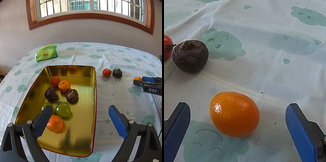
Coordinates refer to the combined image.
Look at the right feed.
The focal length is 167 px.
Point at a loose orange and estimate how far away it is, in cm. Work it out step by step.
Position in the image: (234, 114)
Opposite edges: (209, 104), (258, 123)
Apparent span = √((258 - 209)² + (123 - 104)²) = 53 px
Actual span ≈ 3.9 cm
Distance = focal length × actual span / apparent span = 167 × 3.9 / 53 = 12.3 cm
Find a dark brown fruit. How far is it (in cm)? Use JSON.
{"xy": [190, 55], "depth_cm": 16.6}
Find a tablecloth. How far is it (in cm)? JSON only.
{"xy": [291, 45], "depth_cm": 19.1}
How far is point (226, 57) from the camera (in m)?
0.188
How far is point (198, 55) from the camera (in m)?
0.168
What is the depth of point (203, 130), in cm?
13.4
